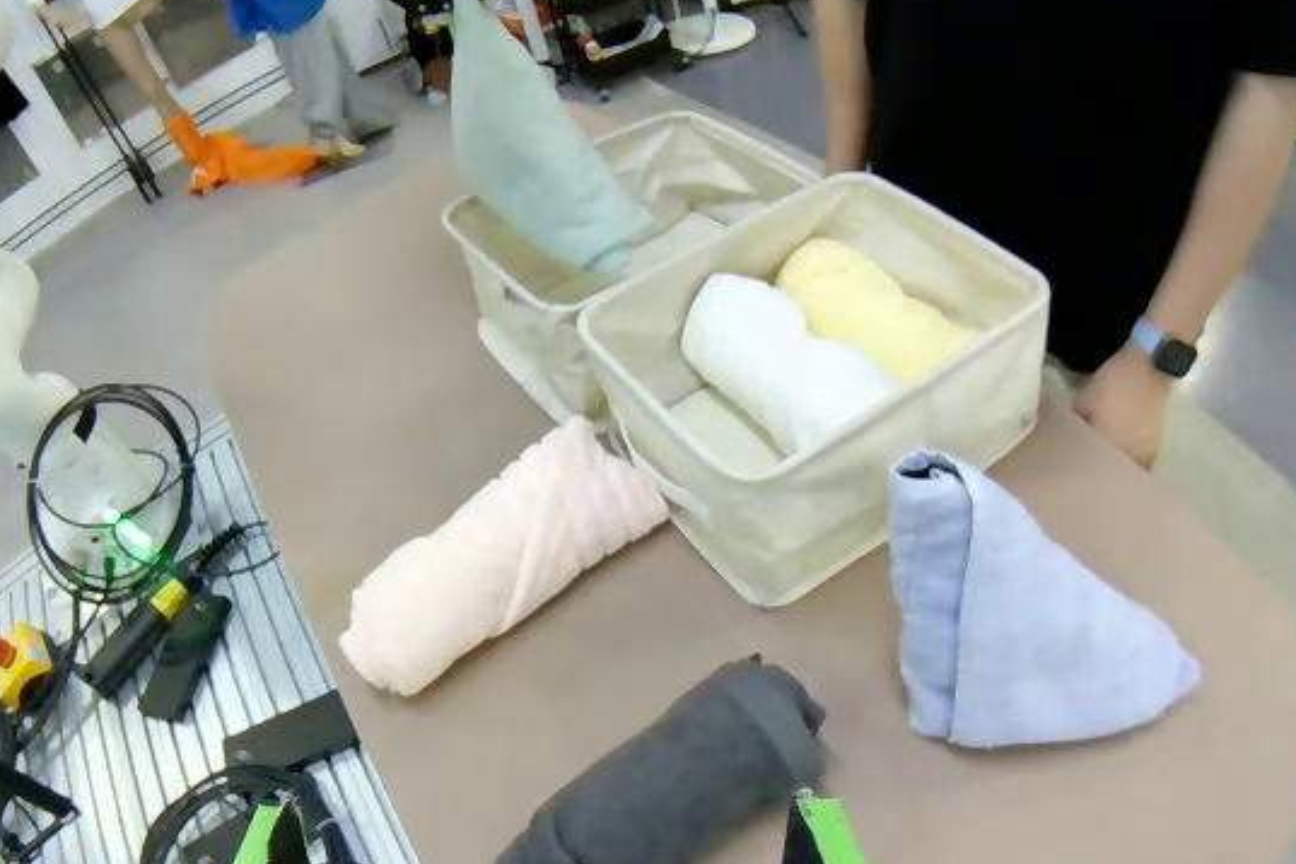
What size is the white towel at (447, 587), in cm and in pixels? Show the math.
Actual span: about 24.0 cm
Edge pixels: (347, 658), (626, 463)
Apparent span = sqrt((626 - 347)^2 + (658 - 463)^2) = 340 px
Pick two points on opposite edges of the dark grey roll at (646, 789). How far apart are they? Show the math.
Actual span: about 7.8 cm
Edge pixels: (615, 749), (699, 859)
Apparent span = sqrt((699 - 615)^2 + (859 - 749)^2) = 138 px
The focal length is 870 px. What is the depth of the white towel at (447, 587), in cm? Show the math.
Distance = focal length * actual span / apparent span = 870 * 24.0 / 340 = 61.4 cm
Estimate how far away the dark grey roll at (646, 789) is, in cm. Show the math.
Distance = focal length * actual span / apparent span = 870 * 7.8 / 138 = 49.2 cm
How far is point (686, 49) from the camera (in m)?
2.894
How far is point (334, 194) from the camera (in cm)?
298.0
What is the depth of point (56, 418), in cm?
83.2
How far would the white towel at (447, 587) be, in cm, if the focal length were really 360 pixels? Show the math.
Distance = focal length * actual span / apparent span = 360 * 24.0 / 340 = 25.4 cm
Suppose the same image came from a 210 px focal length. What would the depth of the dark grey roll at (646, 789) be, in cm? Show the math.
Distance = focal length * actual span / apparent span = 210 * 7.8 / 138 = 11.9 cm
